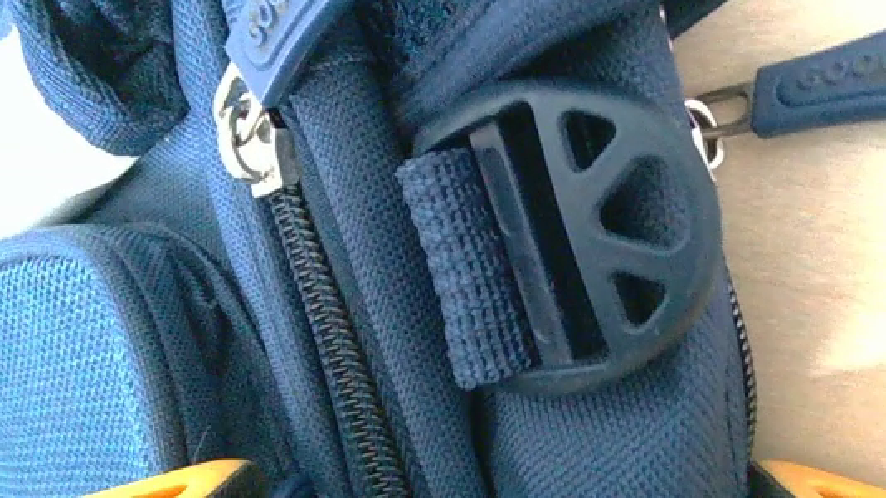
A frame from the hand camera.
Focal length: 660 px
- the small buckle at pixel (614, 284) depth estimate: 7 cm
- length of the strap at pixel (488, 334): 3 cm
